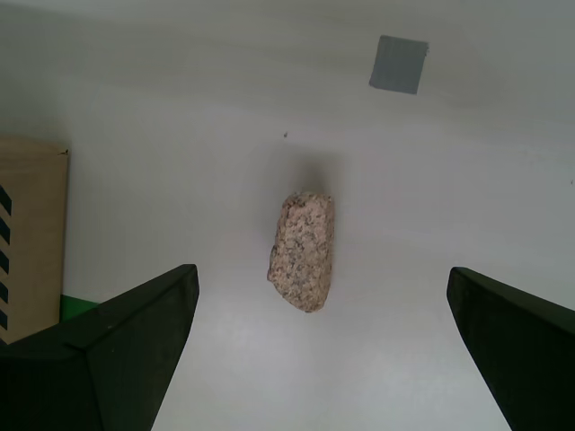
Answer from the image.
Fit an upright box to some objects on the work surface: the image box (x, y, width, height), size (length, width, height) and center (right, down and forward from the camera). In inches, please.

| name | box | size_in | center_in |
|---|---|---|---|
| brown stone | [268, 192, 66, 120] | [2.5, 1.1, 1.6] | [0.3, 0.7, 7.1] |

